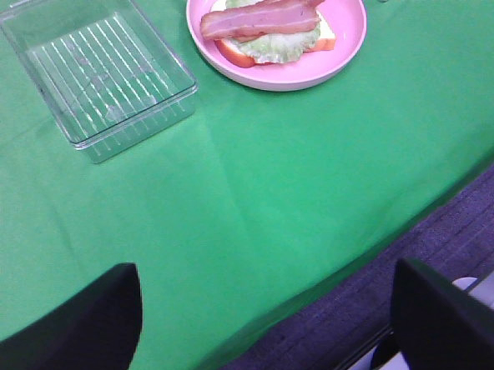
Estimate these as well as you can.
Prompt: What's the along-axis gap between the gripper tips and the bread slice @ (227, 47)?
Response: Around 0.389 meters

Prompt: Calculate the tool-frame translation, excluding approach, that aligns the gripper with the bread slice @ (227, 47).
Response: Left by 0.037 meters, then up by 0.048 meters

